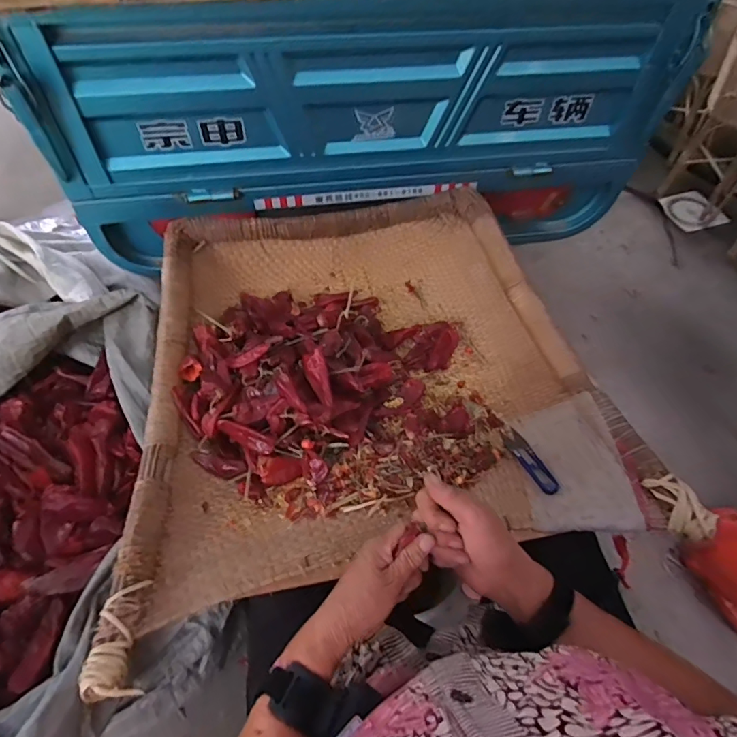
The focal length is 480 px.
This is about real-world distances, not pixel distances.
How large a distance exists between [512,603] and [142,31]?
85.1cm

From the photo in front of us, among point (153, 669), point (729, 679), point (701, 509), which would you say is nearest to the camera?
point (153, 669)

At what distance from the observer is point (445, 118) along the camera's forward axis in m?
0.865

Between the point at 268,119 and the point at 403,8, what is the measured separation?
0.875ft

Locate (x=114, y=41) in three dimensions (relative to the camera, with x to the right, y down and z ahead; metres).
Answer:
(-0.359, -0.462, 0.685)

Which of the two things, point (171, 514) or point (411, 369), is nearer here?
point (171, 514)

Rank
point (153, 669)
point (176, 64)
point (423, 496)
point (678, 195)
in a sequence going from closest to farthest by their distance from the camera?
point (423, 496), point (153, 669), point (176, 64), point (678, 195)

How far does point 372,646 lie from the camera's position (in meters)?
0.502

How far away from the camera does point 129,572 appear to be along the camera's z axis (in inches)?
20.04

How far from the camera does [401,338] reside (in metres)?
0.804

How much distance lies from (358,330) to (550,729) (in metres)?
0.594

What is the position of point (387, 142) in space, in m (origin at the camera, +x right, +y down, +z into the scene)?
(0.034, -0.414, 0.888)

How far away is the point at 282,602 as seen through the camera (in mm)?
581

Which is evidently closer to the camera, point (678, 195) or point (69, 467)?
point (69, 467)

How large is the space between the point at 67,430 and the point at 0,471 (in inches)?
3.57

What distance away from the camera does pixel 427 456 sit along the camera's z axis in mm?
654

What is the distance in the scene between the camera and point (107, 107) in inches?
29.56

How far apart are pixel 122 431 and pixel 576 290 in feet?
4.779

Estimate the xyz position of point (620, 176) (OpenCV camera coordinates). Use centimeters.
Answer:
(54.2, -41.2, 103.9)

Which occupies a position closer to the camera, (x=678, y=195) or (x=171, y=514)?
(x=171, y=514)

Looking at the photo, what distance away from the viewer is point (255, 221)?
816mm

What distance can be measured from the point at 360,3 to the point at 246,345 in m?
0.511

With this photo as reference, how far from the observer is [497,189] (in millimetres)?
1032
